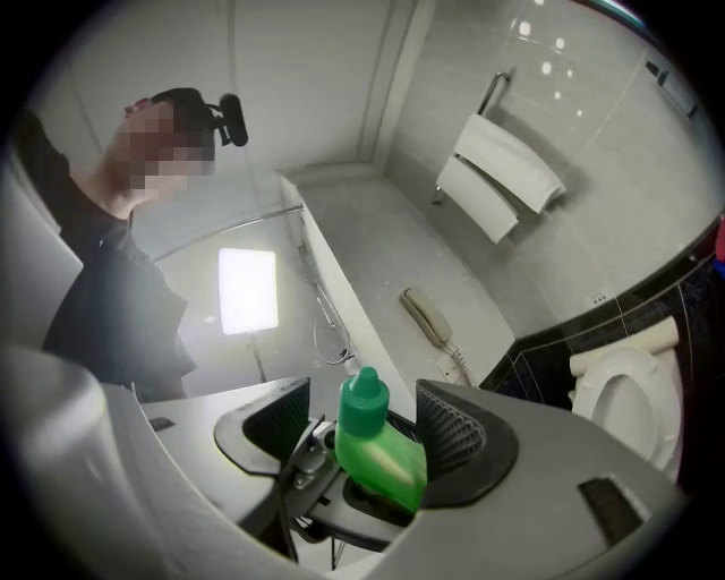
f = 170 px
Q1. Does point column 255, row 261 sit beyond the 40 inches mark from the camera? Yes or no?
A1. no

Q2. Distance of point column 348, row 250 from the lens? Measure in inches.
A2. 25.9 inches

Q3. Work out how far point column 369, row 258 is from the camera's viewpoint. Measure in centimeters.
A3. 65.8 centimeters

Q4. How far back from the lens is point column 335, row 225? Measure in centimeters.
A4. 70.7 centimeters

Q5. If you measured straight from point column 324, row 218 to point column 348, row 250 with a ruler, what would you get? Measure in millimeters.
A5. 212 millimeters

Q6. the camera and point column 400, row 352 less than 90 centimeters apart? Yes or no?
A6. yes

